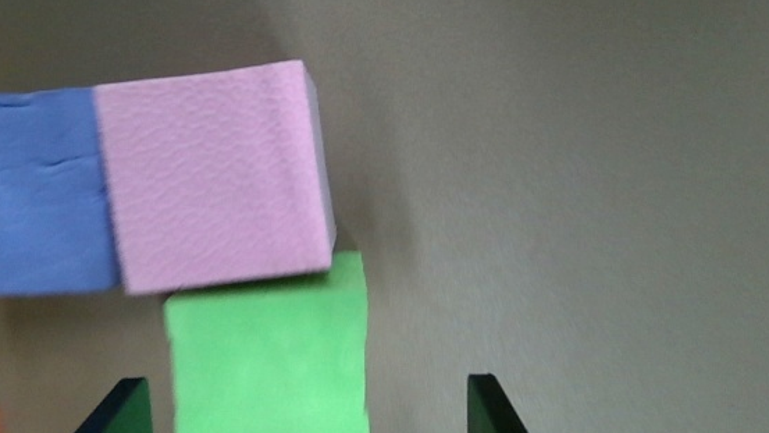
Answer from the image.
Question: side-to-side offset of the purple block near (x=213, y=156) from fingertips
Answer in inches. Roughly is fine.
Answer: 1 in to the left.

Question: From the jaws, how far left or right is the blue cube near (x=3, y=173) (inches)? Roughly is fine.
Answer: 3 in to the left.

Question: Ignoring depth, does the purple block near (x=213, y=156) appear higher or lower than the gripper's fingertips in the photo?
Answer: Higher.

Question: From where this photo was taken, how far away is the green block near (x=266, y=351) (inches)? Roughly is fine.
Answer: 6 in.

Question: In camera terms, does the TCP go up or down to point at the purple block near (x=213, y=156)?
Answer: Up.

